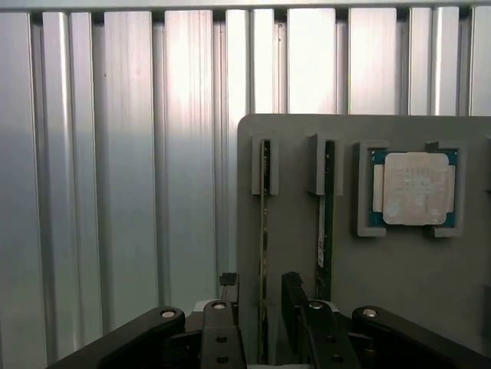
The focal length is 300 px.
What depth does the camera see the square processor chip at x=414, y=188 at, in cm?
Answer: 17.8 cm
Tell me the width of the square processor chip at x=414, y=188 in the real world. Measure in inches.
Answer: 1.7 in
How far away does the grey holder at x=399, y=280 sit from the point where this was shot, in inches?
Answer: 7.6 in
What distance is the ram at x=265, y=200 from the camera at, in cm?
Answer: 17.6 cm
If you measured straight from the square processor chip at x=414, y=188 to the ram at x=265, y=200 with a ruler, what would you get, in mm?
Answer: 89 mm
